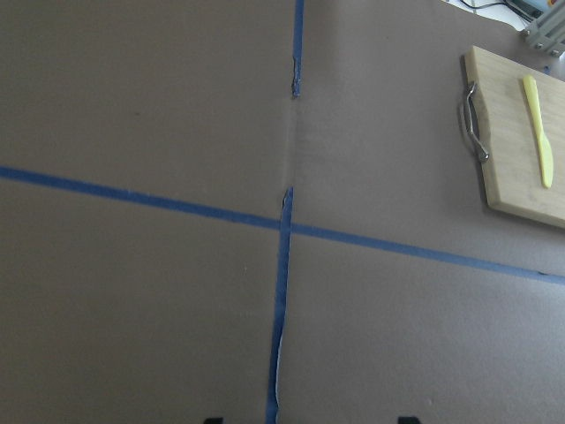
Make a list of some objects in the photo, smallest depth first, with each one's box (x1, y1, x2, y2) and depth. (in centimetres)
1. wooden cutting board: [465, 47, 565, 227]; 42.3 cm
2. yellow plastic knife: [523, 75, 554, 188]; 45.1 cm

